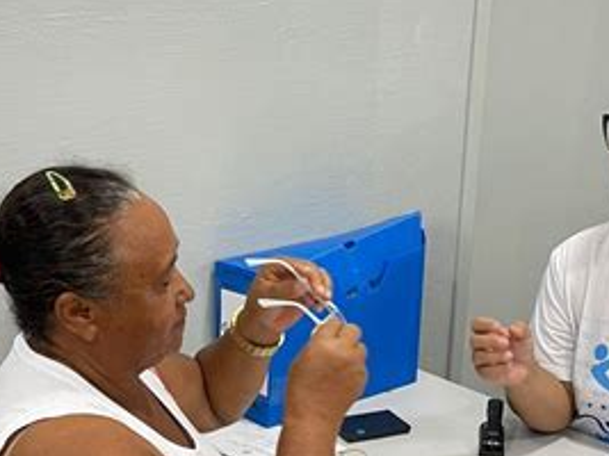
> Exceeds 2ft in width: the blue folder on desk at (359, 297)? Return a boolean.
False
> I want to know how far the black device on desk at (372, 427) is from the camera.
The camera is 8.1ft from the black device on desk at (372, 427).
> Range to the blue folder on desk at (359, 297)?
Its depth is about 8.4ft.
